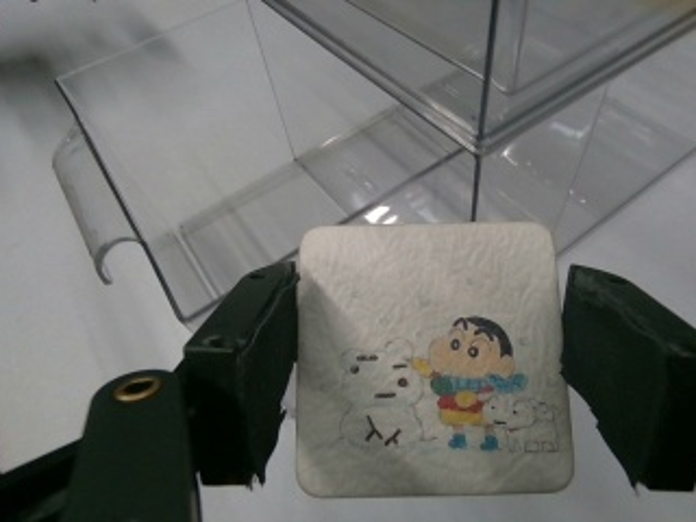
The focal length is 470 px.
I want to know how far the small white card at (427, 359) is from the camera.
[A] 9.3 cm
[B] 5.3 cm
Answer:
A
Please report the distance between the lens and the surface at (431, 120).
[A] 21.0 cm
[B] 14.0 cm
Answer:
B
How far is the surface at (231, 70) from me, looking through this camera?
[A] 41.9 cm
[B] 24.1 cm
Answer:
B
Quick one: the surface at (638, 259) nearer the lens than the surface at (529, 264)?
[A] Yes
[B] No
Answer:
B
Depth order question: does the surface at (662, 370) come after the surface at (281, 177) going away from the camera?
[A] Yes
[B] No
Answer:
B
